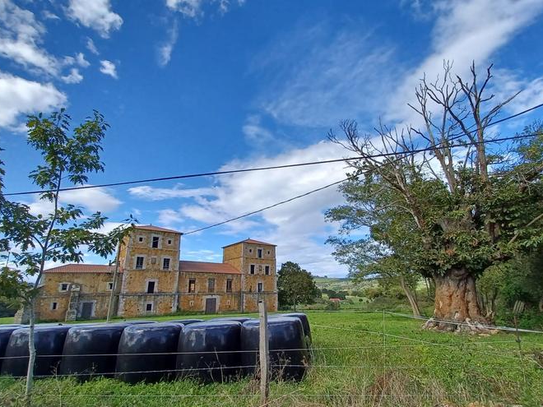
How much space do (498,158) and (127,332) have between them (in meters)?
15.2

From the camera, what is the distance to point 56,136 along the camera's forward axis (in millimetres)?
4436

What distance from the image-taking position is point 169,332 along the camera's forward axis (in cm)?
557

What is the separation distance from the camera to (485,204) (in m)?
11.9

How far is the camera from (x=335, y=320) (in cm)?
1874

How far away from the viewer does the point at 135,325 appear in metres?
5.71

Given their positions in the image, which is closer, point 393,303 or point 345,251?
point 345,251

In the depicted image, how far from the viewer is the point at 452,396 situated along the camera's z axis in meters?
3.64

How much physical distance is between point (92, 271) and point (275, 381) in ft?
109

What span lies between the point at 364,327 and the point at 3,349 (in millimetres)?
12038

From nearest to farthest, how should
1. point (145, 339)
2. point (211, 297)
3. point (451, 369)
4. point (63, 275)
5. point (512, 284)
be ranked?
point (451, 369) → point (145, 339) → point (512, 284) → point (63, 275) → point (211, 297)

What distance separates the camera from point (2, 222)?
4.02 m

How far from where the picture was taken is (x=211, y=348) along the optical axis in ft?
17.5

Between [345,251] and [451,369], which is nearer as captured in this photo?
[451,369]

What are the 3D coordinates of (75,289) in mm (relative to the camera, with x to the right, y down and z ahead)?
(-19422, 8575, 30315)

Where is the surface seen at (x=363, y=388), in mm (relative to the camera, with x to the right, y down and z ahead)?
(1086, 2201, 3650)

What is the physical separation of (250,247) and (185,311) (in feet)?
38.9

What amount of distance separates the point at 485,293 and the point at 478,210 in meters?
14.0

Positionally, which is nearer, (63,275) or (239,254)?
(63,275)

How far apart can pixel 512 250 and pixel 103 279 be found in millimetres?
34447

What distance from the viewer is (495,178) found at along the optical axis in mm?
12423

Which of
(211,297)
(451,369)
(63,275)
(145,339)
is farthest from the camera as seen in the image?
(211,297)

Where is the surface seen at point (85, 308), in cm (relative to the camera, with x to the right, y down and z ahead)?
(-1873, 1066, 3092)
